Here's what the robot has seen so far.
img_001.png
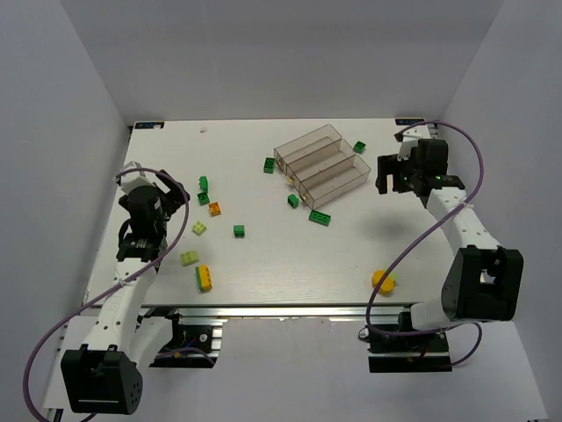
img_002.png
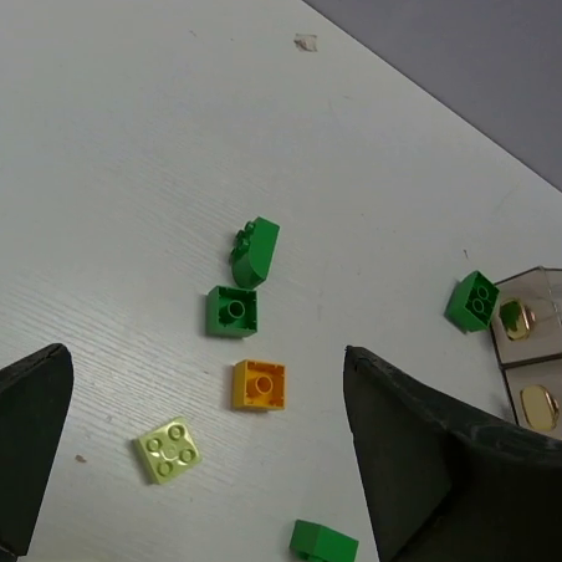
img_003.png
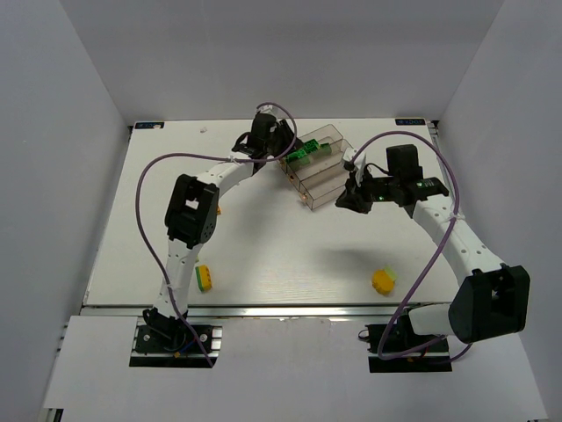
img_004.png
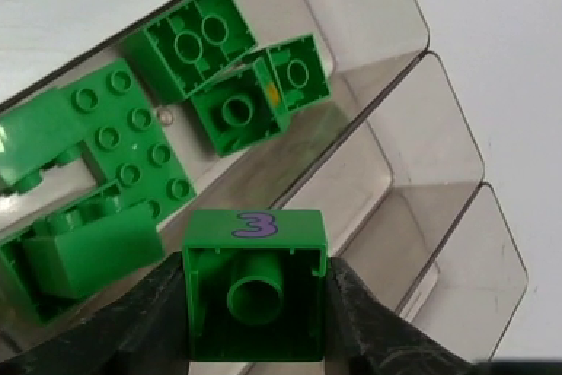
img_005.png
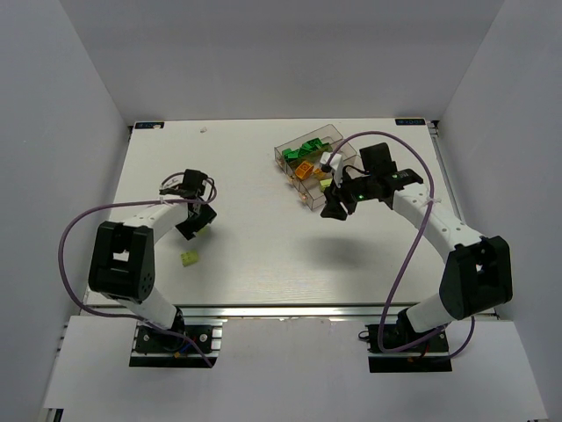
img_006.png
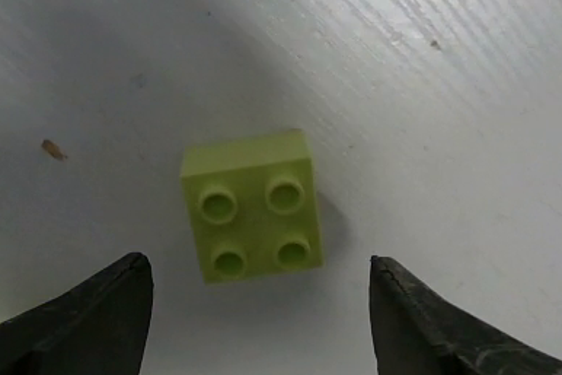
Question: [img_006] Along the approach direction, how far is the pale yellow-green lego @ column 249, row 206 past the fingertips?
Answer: roughly 0.6 centimetres

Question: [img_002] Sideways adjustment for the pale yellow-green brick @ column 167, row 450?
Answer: left 3.0 centimetres

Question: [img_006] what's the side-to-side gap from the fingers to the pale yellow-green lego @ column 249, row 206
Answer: left 0.2 centimetres

